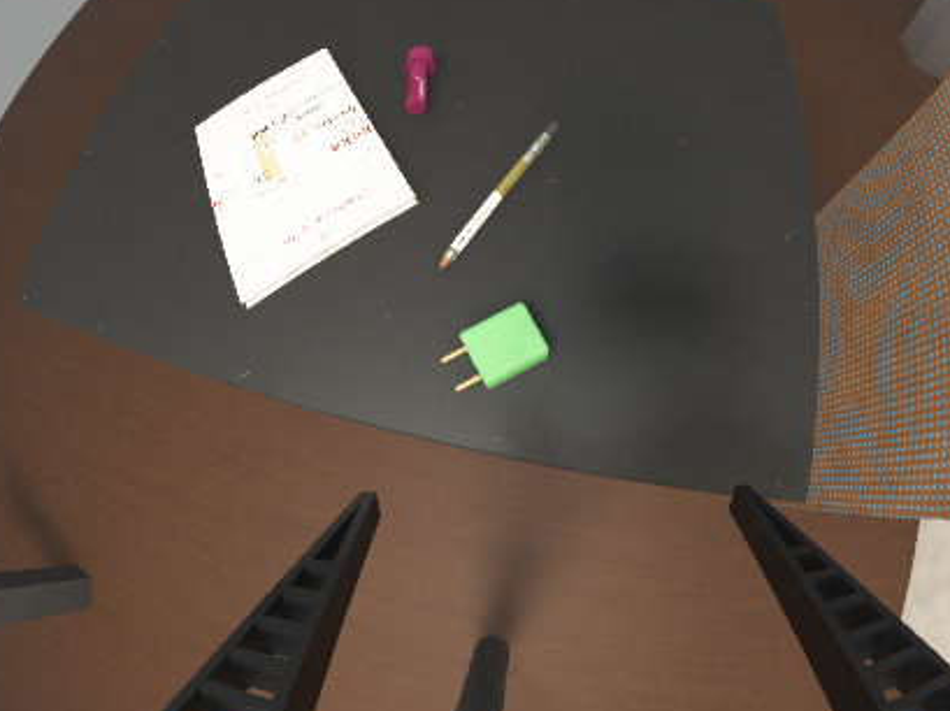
How far should the hand move laterally to line up with the pencil seen at (498, 196)?
A: right by 2.4 centimetres
B: left by 2.4 centimetres
B: left by 2.4 centimetres
How far to the left or right of where the gripper is pointing is the plug seen at (500, 347)?
A: right by 2.1 centimetres
B: left by 2.1 centimetres
B: left by 2.1 centimetres
I'm trying to aim at the bolt seen at (419, 68) — tell me the sideways and up/down shift.
A: right by 9.0 centimetres, then down by 17.7 centimetres
B: left by 9.0 centimetres, then up by 17.7 centimetres
C: right by 9.0 centimetres, then up by 17.7 centimetres
D: left by 9.0 centimetres, then down by 17.7 centimetres
B: left by 9.0 centimetres, then up by 17.7 centimetres
The book seen at (296, 175) closer than 71 centimetres to the fingertips?
A: Yes
B: No
A: Yes
Say the move that gets the fingers lined up with pixel (811, 307).
A: left by 19.8 centimetres, then up by 0.3 centimetres
B: right by 19.8 centimetres, then up by 0.3 centimetres
B: right by 19.8 centimetres, then up by 0.3 centimetres
Range to the bolt seen at (419, 68)?
A: 62.6 centimetres
B: 32.7 centimetres
C: 17.0 centimetres
B: 32.7 centimetres
